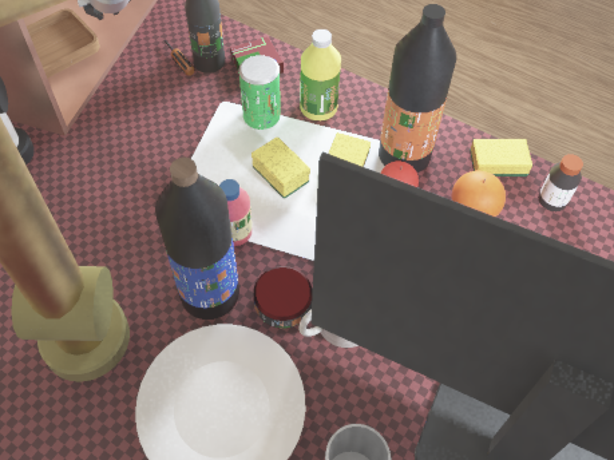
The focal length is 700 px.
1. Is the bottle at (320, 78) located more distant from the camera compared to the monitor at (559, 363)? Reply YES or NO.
YES
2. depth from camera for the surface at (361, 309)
Roughly 32.0 in
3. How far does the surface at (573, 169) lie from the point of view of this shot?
Roughly 41.3 in
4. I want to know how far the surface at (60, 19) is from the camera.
Roughly 52.1 in
